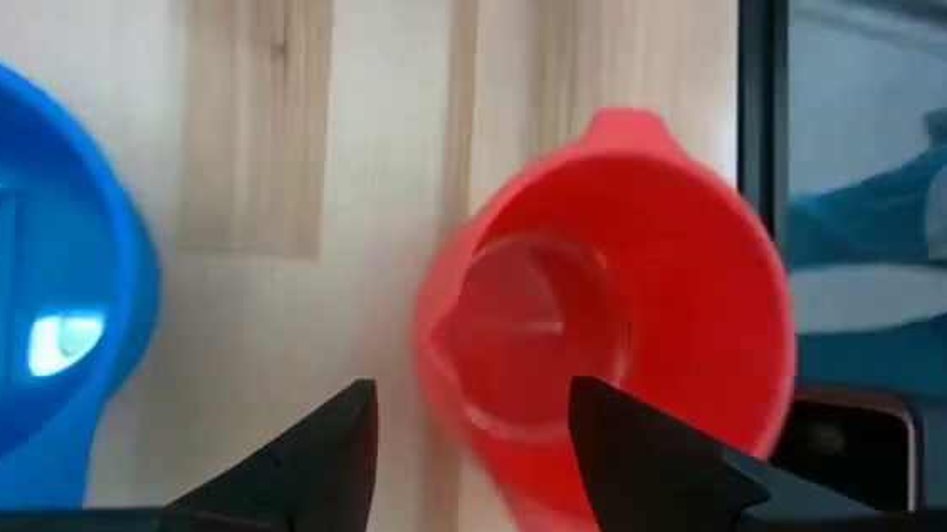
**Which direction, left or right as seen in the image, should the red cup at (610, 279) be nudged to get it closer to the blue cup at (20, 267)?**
left

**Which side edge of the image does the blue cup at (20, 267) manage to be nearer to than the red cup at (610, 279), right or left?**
left

